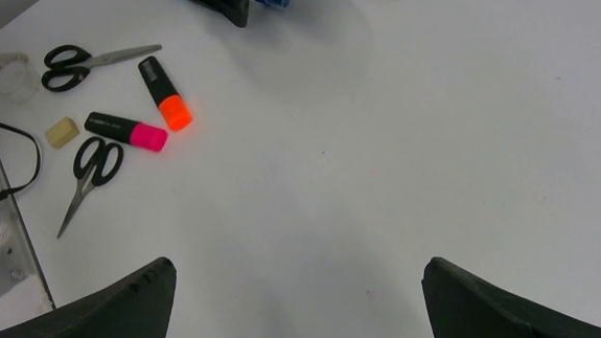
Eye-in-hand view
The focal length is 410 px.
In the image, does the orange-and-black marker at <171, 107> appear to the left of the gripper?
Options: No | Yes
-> Yes
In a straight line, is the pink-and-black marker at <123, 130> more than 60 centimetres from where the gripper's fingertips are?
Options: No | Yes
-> No
